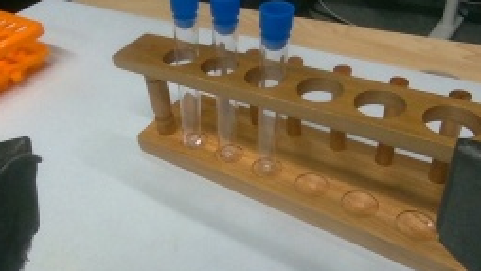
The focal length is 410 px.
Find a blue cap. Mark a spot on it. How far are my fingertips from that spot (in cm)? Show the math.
Where the fingertips would meet: pixel (227, 154), depth ≈ 11.2 cm
Blue cap: pixel (277, 12), depth ≈ 19.2 cm
Forward = object depth - fingertip depth = 19.2 - 11.2 = 8.0 cm
Right of the fingertips ≈ 3.0 cm
Down from the fingertips ≈ -6.2 cm
Straight-line distance = √(forward² + right² + down²) = √(8.0² + 3.0² + (-6.2)²) = 10.6 cm
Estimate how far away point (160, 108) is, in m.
0.296
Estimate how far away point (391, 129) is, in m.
0.177
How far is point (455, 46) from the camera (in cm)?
40.1
